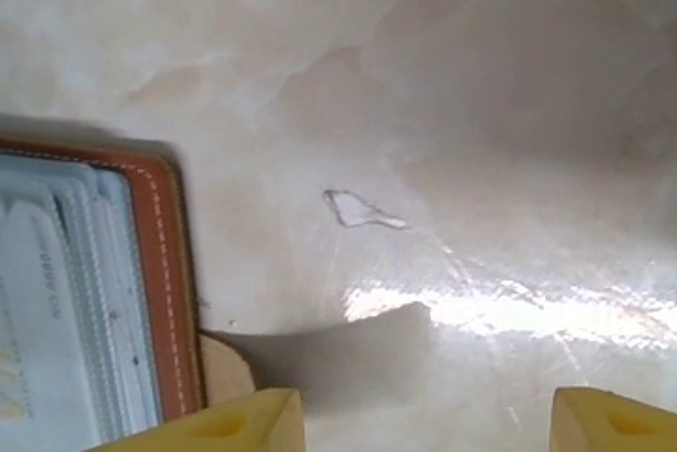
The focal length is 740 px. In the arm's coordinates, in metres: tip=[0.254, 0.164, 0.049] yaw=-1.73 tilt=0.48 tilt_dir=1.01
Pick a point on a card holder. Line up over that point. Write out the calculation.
Card holder: at (166, 249)
Going straight down, the gripper lands at: (528, 288)
Gap right in the picture ~ -0.077 m
Gap up in the picture ~ -0.004 m
Picture right, in the arm's axes = (cos(yaw), sin(yaw)) = (cos(-1.73), sin(-1.73)) = (-0.159, -0.987)
Picture up, in the arm's axes = (-sin(yaw), cos(yaw)) = (0.987, -0.159)
Move = gap right * picture right + gap up * picture up = -0.077 * (-0.159, -0.987) + (-0.004) * (0.987, -0.159) = (0.008, 0.077) m
Target = tip + move = (0.254, 0.164) + (0.008, 0.077) = (0.262, 0.241) m
Length of the move = sqrt(0.008**2 + 0.077**2) = 0.077 m
Lined up already (within 0.02 m)? 0.077 >= 0.02, so no
